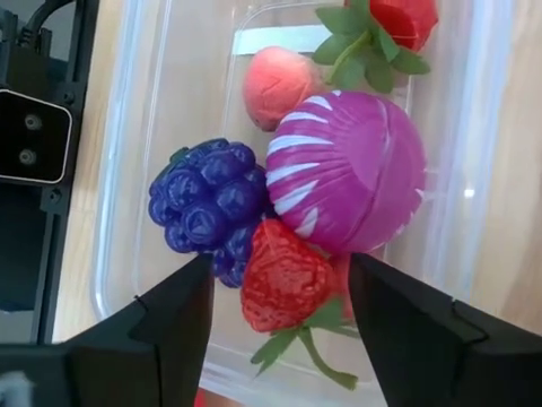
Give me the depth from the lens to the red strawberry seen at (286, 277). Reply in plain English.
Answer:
Approximately 0.105 m.
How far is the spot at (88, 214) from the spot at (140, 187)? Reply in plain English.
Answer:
Estimated: 0.040 m.
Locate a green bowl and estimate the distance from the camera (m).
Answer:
I don't see the green bowl anywhere in the frame.
